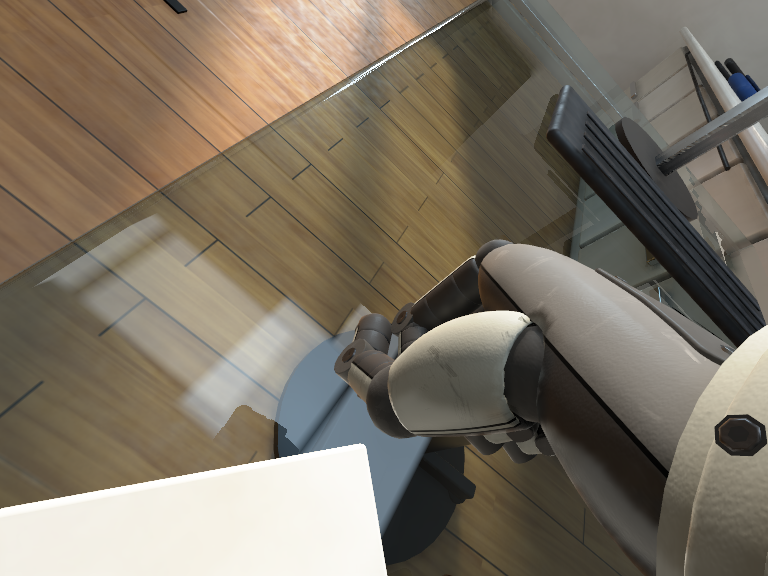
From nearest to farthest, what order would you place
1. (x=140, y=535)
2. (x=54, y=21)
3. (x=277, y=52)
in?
(x=140, y=535) → (x=54, y=21) → (x=277, y=52)

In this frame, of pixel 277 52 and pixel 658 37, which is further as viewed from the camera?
pixel 658 37

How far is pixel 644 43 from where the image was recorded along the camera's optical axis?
11.100 feet

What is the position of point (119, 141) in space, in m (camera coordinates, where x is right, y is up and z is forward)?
(-0.677, 0.375, 1.015)

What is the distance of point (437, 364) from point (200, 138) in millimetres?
1292

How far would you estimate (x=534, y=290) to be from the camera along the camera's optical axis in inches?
3.26

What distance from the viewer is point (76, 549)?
13.2 cm

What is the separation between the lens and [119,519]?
14.1 centimetres

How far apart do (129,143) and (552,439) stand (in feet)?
4.099

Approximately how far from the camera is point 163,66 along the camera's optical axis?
1.198 meters

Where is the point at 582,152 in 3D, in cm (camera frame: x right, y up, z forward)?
(29.3, 20.0, 58.4)

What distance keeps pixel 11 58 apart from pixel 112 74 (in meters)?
0.205

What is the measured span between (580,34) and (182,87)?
3.682 m

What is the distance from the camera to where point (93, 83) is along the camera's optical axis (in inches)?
41.09

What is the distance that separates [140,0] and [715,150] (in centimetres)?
232.8

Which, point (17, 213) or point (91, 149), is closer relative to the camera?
point (17, 213)

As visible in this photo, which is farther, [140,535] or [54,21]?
[54,21]

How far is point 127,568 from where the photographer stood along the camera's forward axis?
13.7 centimetres

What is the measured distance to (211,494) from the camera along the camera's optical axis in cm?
15.9

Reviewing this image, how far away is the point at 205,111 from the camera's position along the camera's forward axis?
121.4 centimetres

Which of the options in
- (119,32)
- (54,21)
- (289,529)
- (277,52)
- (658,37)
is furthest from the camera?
(658,37)

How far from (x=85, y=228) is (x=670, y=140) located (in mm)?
2634

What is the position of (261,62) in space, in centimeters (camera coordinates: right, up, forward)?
(-45.1, 83.0, 145.9)
